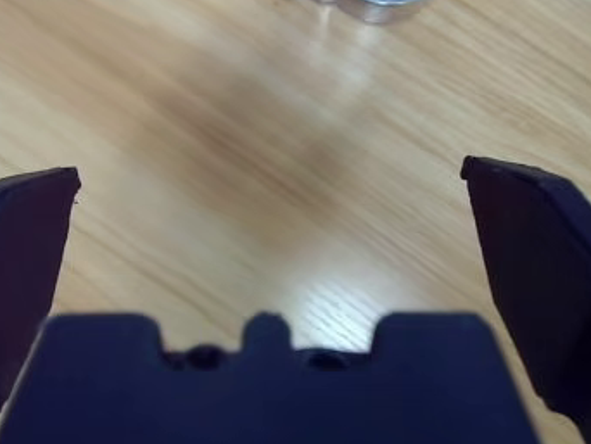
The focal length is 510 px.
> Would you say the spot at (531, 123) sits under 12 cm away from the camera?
no
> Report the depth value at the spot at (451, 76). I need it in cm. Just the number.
29.7
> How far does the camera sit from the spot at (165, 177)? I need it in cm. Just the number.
29.1
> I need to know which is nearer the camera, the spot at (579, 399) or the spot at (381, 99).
spot at (579, 399)
